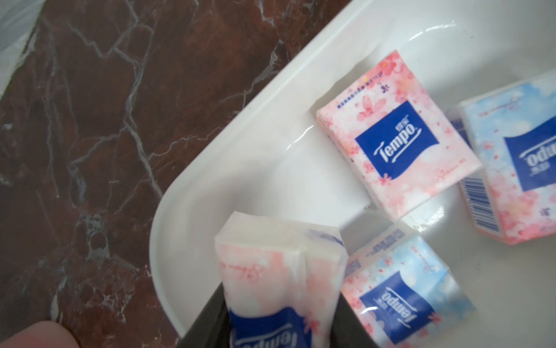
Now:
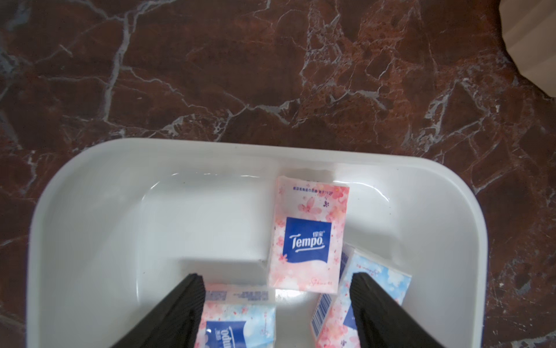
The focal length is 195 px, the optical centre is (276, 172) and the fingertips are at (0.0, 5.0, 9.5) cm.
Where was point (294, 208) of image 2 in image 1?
[355, 124]
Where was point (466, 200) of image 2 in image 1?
out of view
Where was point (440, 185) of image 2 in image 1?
out of view
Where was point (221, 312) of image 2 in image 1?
[367, 279]
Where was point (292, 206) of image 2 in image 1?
[351, 123]
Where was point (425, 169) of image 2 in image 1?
out of view
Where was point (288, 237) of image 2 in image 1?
[373, 155]
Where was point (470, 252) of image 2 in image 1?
out of view
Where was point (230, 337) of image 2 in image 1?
[395, 297]
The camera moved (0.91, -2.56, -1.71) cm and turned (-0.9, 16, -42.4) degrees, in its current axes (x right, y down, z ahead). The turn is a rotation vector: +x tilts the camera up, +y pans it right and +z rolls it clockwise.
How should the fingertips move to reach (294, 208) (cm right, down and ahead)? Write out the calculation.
In image 1: (355, 124)
Lens distortion: small, but non-square pixels can throw off triangulation
Depth by eye ~ 13.9 cm
Right of the camera ~ 1.2 cm
Down from the camera ~ 2.4 cm
Offset = (right, down, depth) - fingertips = (1.2, 2.4, 13.9) - (0.0, 5.0, 9.5) = (1.2, -2.6, 4.4) cm
Is that point where the fingertips would close? no
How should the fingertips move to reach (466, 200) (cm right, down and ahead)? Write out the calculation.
In image 1: out of view, so can't triangulate
Depth by eye ~ 11.2 cm
Right of the camera = (x - centre x) * depth / focal length = (466 - 276) * 11.2 / 195 = 10.9 cm
Down from the camera = (y - centre y) * depth / focal length = (200 - 172) * 11.2 / 195 = 1.6 cm
Offset = (right, down, depth) - fingertips = (10.9, 1.6, 11.2) - (0.0, 5.0, 9.5) = (10.9, -3.4, 1.7) cm
Is that point where the fingertips would close? no
